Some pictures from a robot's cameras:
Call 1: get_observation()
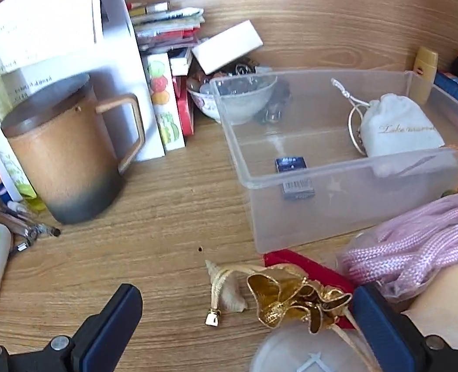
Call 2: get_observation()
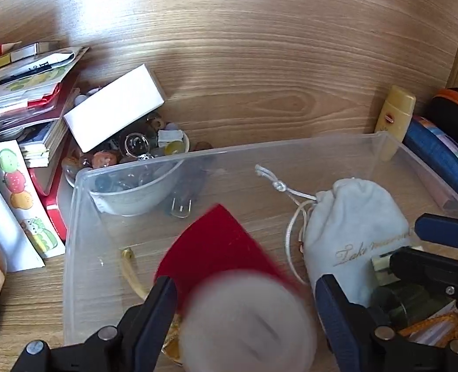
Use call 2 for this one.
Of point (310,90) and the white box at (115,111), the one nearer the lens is the white box at (115,111).
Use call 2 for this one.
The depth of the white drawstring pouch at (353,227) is 6 in.
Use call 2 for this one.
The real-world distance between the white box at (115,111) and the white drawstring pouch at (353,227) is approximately 7 in.
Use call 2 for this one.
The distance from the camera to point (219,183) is 8 in.
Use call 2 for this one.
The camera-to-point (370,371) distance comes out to 2 in.
